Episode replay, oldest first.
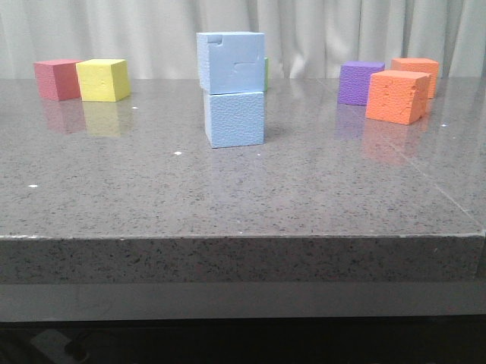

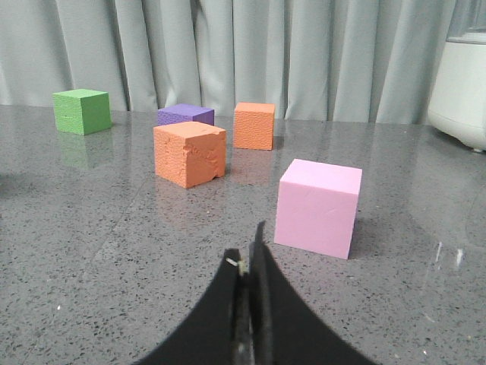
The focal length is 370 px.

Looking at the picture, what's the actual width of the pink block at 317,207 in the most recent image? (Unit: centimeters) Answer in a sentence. The real width of the pink block at 317,207 in the most recent image is roughly 6 cm.
